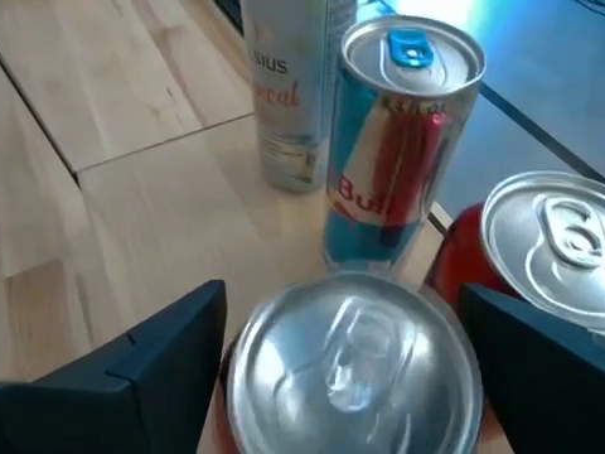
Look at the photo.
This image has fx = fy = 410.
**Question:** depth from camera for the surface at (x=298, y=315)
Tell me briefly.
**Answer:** The surface at (x=298, y=315) appears at a camera distance of 0.10 m.

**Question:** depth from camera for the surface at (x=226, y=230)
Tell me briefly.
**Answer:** The surface at (x=226, y=230) appears at a camera distance of 0.27 m.

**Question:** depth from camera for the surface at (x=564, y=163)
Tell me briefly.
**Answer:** The surface at (x=564, y=163) appears at a camera distance of 1.57 m.

